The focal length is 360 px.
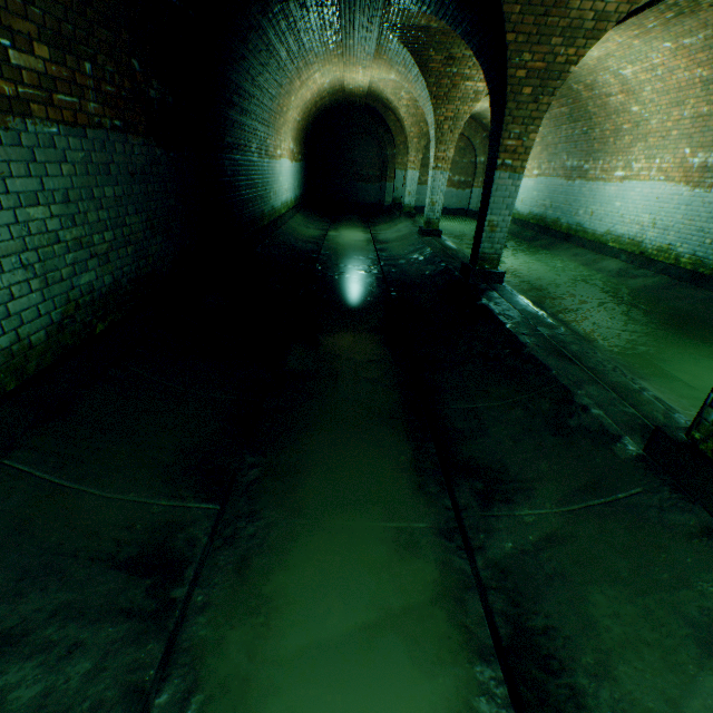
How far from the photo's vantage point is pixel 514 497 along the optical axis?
259 centimetres

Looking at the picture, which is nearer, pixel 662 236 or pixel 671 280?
pixel 671 280

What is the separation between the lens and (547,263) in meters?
10.5

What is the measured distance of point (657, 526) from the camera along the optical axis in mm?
2170

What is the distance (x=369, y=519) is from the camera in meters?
2.53

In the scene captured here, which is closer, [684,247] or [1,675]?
[1,675]

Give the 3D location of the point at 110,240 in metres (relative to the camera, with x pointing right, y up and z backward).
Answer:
(-2.33, 1.10, -3.38)

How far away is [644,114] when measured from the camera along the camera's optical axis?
28.2 feet

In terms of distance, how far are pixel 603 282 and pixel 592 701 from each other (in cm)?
915

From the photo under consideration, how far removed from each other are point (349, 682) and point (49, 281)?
3292 mm

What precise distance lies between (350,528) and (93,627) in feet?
4.72

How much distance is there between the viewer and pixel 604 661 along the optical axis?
1722 millimetres

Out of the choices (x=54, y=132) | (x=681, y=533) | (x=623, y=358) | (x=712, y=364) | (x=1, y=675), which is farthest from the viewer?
(x=712, y=364)

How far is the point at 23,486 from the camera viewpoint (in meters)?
2.15

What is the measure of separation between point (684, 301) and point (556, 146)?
27.5 ft

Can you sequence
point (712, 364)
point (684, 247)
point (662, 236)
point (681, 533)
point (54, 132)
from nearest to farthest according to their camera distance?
point (681, 533) < point (54, 132) < point (712, 364) < point (684, 247) < point (662, 236)

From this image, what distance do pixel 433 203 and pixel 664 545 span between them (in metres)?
10.2

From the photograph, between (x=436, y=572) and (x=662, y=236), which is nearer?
(x=436, y=572)

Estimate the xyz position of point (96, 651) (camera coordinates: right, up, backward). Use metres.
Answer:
(-1.21, -1.37, -1.65)

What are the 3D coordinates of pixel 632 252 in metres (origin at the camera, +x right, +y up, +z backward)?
(7.12, 2.69, -9.21)

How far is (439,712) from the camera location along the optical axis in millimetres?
1642

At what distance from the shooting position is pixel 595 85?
9.35 metres

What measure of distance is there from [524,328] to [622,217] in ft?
25.4
